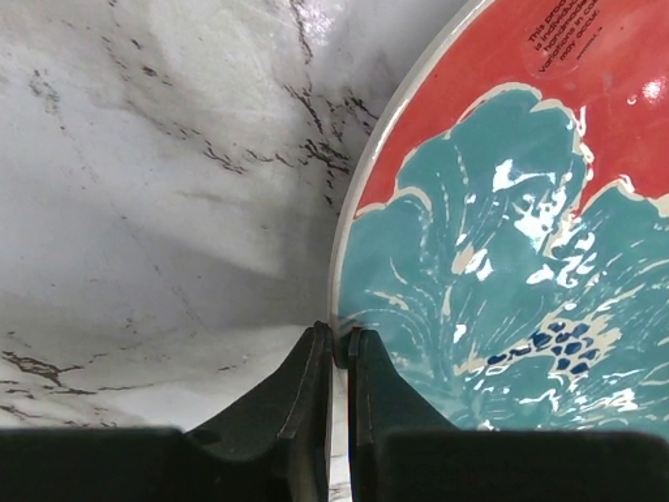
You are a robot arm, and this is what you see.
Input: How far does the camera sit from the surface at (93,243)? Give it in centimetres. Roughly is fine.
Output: Maybe 12 cm.
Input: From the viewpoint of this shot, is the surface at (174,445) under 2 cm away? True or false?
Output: False
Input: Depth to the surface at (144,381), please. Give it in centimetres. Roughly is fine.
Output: It's 15 cm away.
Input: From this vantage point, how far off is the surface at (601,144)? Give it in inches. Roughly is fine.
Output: Roughly 5 in from the viewpoint.
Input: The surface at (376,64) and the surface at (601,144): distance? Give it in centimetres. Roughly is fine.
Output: Around 7 cm.
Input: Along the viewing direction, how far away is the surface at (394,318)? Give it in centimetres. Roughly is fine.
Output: That's 15 cm.
